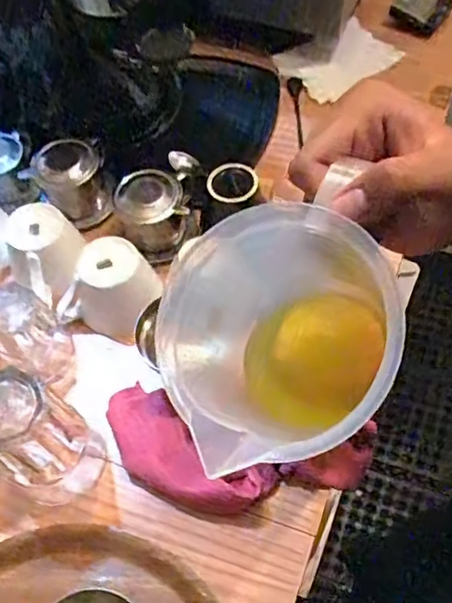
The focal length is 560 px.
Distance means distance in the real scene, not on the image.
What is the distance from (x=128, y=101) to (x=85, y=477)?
45.2cm

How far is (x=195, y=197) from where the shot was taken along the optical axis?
670mm

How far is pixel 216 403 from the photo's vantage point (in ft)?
1.353

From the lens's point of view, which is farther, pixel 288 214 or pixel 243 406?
pixel 243 406

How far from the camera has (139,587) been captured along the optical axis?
1.433ft

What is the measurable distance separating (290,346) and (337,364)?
37 mm

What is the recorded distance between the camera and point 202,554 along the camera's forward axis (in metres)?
0.452

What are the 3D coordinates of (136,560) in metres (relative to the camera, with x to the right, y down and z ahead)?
(-0.076, 0.221, 0.447)

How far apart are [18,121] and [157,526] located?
0.535 m

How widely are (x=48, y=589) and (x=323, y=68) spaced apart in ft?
2.246

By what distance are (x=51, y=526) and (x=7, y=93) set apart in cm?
52.2

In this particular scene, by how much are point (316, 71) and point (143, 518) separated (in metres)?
0.594

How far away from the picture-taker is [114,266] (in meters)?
0.564

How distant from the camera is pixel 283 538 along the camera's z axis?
45.6 centimetres

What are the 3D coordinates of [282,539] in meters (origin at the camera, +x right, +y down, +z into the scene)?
(0.049, 0.206, 0.456)

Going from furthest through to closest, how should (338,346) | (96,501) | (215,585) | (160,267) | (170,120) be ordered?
(170,120) > (160,267) > (96,501) > (215,585) > (338,346)

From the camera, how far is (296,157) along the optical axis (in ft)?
2.361

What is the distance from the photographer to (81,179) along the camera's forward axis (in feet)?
2.160

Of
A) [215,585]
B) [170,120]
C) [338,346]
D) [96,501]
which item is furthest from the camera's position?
[170,120]

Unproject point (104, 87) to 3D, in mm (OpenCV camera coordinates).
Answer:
(-142, -242, 709)

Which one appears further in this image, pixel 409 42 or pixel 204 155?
pixel 409 42

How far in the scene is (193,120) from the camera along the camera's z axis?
2.365ft

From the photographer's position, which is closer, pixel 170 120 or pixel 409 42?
pixel 170 120
